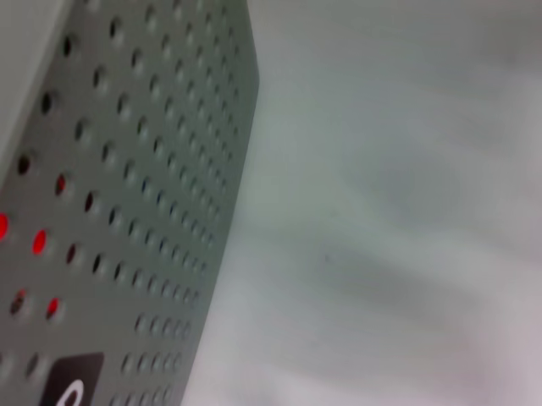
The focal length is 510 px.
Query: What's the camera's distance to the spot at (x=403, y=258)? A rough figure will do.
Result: The camera is 21 centimeters from the spot at (x=403, y=258).
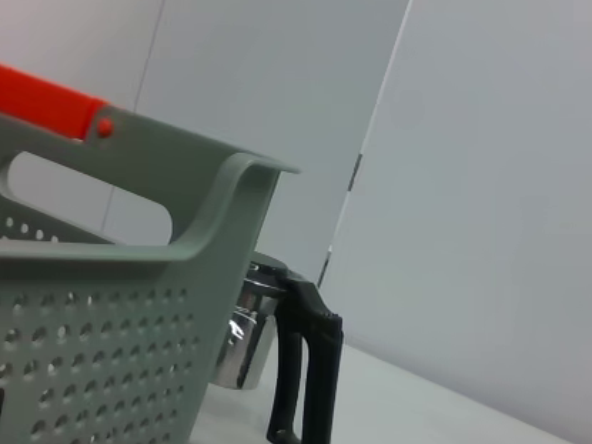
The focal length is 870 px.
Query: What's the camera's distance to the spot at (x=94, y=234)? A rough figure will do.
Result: The camera is 43 centimeters from the spot at (x=94, y=234).
